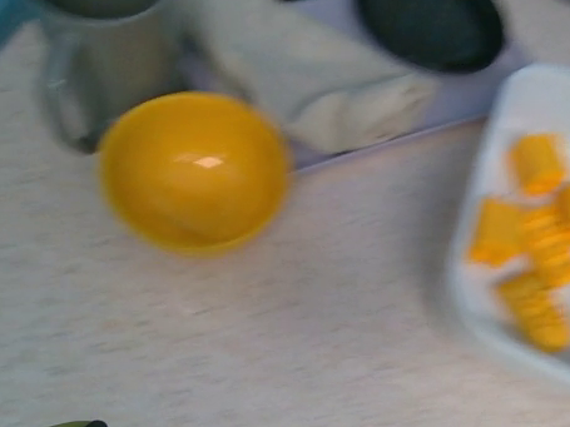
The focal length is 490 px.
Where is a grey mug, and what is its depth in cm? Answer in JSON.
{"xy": [103, 34], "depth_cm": 25.4}
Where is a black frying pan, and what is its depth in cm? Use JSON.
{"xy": [431, 19], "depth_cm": 44.6}
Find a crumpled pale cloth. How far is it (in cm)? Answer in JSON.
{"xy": [316, 84], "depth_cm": 37.4}
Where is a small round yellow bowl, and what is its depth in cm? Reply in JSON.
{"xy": [194, 168], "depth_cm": 33.2}
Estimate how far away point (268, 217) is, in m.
0.290
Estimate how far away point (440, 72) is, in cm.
42.5
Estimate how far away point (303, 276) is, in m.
0.340
